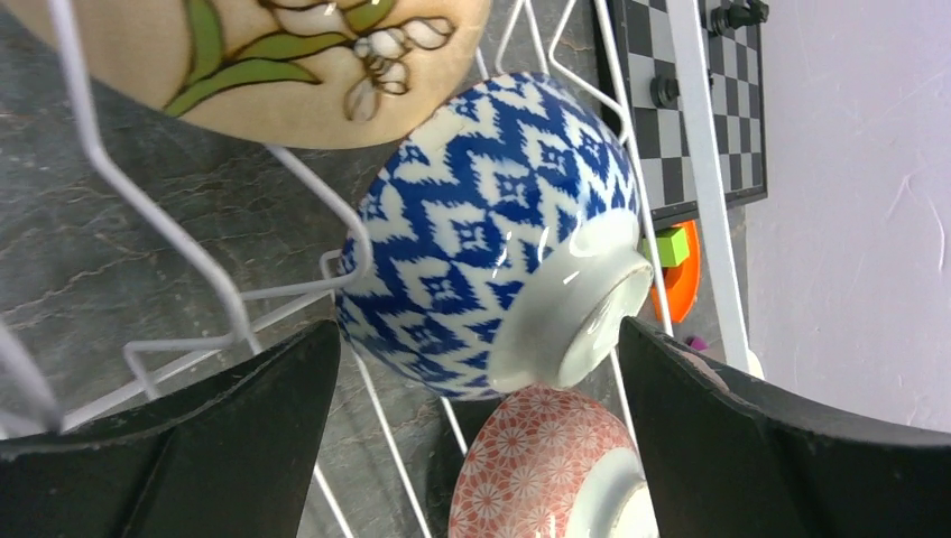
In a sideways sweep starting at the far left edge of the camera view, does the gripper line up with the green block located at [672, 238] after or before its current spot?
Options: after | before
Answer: after
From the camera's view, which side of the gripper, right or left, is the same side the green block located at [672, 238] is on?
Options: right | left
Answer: right
